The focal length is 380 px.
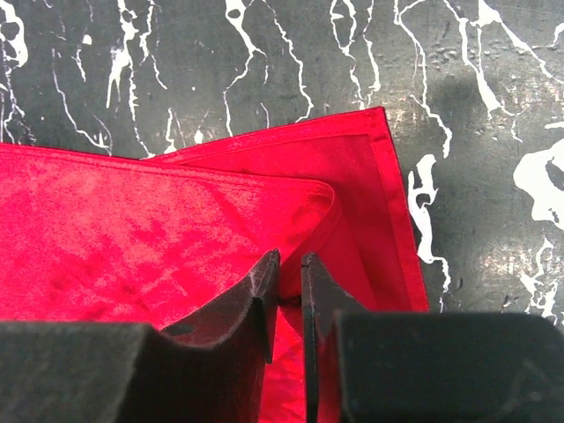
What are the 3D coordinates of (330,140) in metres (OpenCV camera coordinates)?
(0.024, -0.034, 0.185)

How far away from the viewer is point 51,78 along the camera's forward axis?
0.810 ft

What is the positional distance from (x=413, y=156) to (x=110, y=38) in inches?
7.13

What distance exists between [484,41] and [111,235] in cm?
23.7

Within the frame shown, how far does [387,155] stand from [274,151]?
0.057 meters

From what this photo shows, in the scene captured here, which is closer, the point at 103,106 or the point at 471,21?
the point at 471,21

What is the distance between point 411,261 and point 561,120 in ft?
0.288

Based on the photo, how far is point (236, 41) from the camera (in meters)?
0.195

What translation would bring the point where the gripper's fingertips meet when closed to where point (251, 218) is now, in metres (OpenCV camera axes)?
(-0.019, -0.015, 0.062)

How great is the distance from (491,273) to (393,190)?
6.0cm

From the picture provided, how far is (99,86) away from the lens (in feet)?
0.768

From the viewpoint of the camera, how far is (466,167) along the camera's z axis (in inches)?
6.53

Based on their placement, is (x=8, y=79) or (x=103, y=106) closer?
(x=103, y=106)

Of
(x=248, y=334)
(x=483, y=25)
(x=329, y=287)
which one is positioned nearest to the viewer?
(x=248, y=334)

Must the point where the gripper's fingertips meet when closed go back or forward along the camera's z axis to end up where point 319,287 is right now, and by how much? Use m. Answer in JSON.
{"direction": "back", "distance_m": 0.047}

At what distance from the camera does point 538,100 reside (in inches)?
5.89

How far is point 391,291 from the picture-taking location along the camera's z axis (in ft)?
0.621

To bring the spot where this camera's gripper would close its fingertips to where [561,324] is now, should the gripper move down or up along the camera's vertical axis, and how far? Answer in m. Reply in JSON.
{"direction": "down", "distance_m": 0.033}

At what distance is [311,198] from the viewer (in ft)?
0.642

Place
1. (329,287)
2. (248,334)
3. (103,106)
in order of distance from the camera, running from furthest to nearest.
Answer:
(103,106) → (329,287) → (248,334)

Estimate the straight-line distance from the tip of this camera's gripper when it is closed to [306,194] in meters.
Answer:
0.055

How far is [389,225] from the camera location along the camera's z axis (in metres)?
0.183

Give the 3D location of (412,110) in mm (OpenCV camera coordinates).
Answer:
(59, -46, 169)

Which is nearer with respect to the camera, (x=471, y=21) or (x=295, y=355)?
(x=471, y=21)

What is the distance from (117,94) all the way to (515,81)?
20.9 cm

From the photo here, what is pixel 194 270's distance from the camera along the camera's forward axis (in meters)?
0.235

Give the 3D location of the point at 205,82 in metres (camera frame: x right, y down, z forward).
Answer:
(-0.040, -0.069, 0.207)
